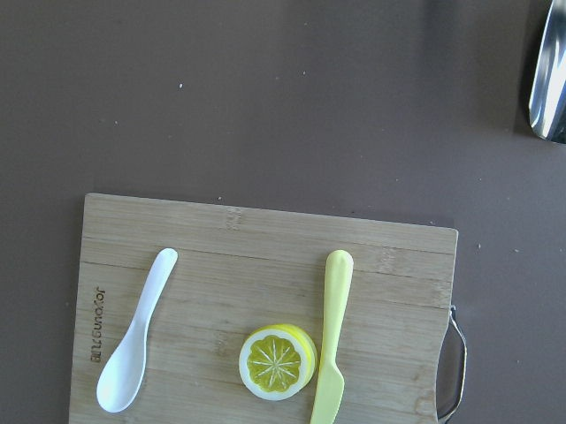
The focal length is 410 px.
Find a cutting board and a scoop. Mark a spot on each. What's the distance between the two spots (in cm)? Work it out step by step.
Cutting board: pixel (248, 273), depth ≈ 35.1 cm
Scoop: pixel (120, 379), depth ≈ 35.5 cm
Difference across the image ≈ 14.6 cm
Depth difference = 35.5 - 35.1 = 0.4 cm
Distance = sqrt(difference across the image^2 + depth difference^2) = sqrt(14.6^2 + 0.4^2) = 14.6 cm
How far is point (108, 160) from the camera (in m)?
0.388
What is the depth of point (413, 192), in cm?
34.6
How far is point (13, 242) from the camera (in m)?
0.405
